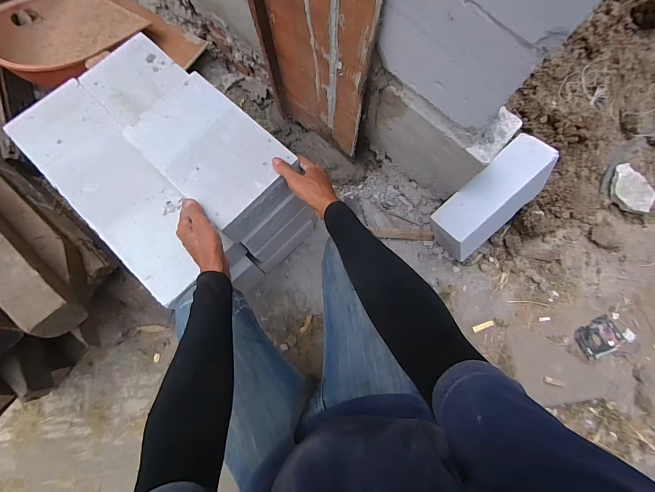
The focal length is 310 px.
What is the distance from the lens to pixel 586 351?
0.790 meters

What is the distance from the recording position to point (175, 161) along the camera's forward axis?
578mm

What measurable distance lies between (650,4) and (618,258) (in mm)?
669

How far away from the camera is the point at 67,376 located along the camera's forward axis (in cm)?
84.6

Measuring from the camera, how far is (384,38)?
1.712ft

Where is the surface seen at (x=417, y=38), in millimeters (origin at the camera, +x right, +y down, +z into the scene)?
(138, -317, 480)

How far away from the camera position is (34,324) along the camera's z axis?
1.790 ft

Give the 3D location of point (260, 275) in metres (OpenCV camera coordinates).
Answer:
(-0.192, 0.086, 0.903)

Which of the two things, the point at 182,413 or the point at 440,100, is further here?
the point at 440,100

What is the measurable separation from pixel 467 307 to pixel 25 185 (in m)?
1.233

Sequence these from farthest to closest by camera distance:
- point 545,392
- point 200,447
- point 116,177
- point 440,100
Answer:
point 545,392 > point 116,177 > point 440,100 > point 200,447

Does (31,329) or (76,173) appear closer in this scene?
(31,329)

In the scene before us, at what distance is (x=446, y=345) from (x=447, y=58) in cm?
41.5

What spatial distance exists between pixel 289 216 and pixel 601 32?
0.966 meters

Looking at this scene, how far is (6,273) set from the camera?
0.565 meters

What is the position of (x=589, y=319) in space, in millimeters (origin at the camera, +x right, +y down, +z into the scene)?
(682, 192, 814)

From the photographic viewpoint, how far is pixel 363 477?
290mm

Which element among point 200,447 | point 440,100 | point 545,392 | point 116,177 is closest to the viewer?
point 200,447

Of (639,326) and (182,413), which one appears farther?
(639,326)

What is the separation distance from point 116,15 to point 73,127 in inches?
21.42

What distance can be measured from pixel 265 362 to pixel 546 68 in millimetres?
1021

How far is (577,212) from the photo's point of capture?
86.0 cm

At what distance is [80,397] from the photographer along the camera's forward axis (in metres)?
0.836
